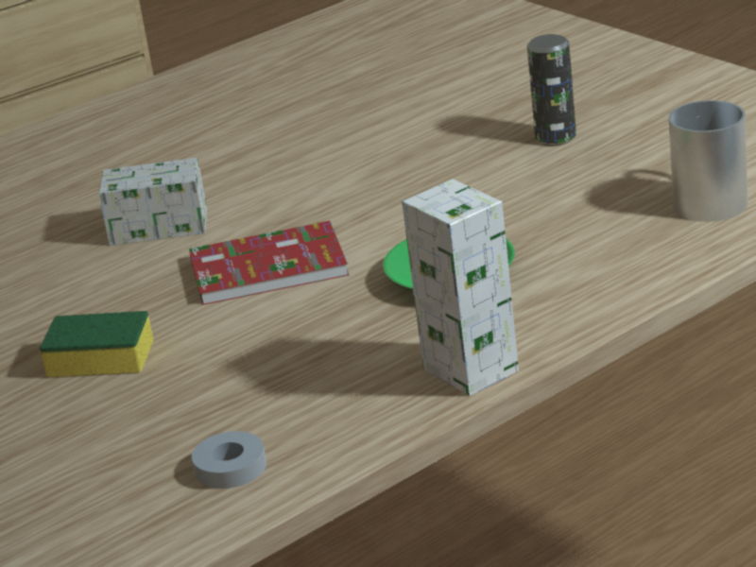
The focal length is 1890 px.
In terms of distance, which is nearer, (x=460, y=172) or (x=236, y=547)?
(x=236, y=547)

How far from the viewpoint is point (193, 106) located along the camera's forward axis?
2.67m

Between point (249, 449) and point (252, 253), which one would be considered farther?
point (252, 253)

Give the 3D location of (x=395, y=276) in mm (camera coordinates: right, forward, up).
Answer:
(20, 2119, 8)

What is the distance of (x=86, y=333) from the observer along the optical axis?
2.05 m

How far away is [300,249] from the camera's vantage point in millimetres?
2211

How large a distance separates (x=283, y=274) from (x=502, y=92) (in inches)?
22.01

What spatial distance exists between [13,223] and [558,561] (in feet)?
3.71

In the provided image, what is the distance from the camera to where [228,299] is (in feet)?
7.07

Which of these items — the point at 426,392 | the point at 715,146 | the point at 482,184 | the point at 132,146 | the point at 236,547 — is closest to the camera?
the point at 236,547

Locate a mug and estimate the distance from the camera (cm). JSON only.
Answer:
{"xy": [709, 160], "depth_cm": 214.3}

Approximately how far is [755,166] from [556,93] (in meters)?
0.27

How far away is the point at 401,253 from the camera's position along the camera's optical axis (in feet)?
7.11

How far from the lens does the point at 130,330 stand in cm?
204.2

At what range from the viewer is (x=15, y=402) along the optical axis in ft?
6.61

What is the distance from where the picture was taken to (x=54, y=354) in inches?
80.11

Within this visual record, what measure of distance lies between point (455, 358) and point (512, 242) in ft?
1.04

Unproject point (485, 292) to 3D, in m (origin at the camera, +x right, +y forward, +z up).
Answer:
(0.107, 1.881, -0.009)
